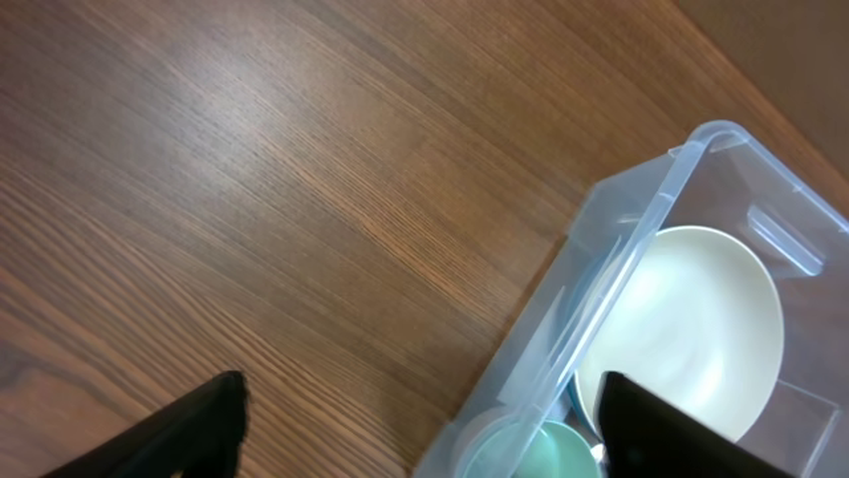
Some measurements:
How far is it from the fingertips to the white bowl at pixel column 691, row 332?
40.2 cm
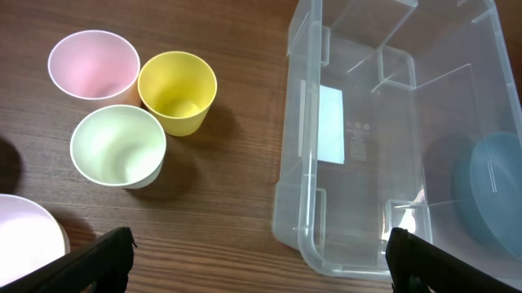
How far is it from the fingertips to the yellow cup?
26.2 cm
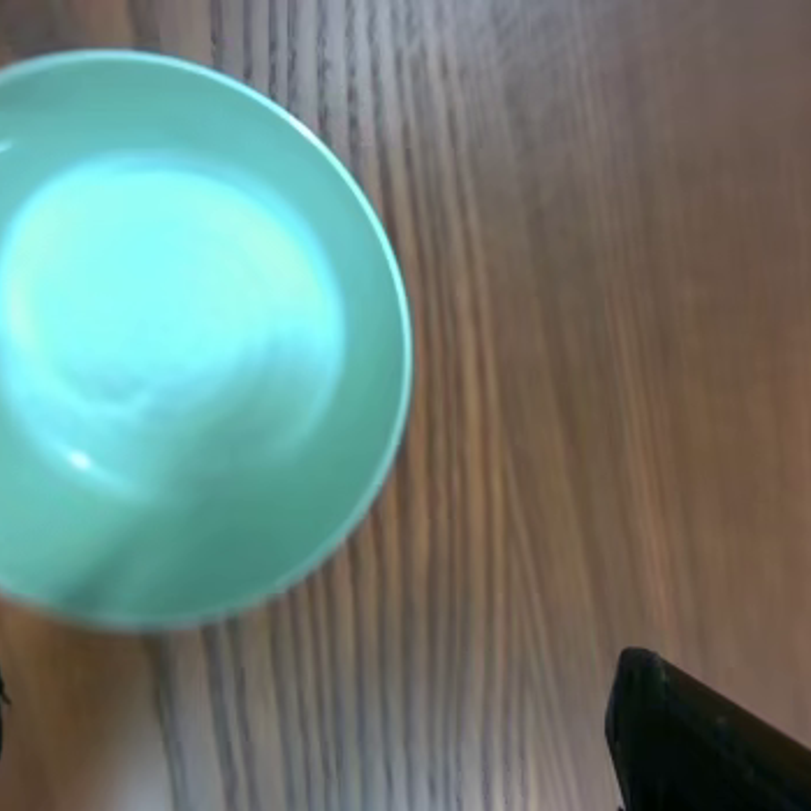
How far is it from the fingertips to the green bowl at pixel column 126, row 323?
13.2 cm
